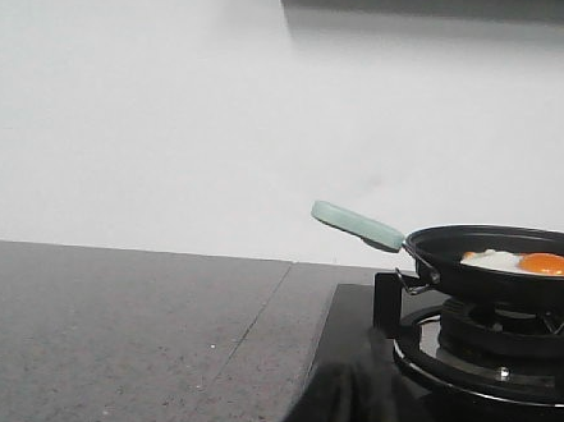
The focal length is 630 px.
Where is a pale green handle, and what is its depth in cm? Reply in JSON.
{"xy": [381, 235], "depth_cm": 39.4}
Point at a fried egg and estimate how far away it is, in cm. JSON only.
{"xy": [541, 264], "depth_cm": 45.9}
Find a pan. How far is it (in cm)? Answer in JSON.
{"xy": [450, 241], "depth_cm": 51.1}
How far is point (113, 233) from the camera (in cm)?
76.3
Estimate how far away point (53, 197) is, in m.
0.754
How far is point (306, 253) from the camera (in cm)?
76.0
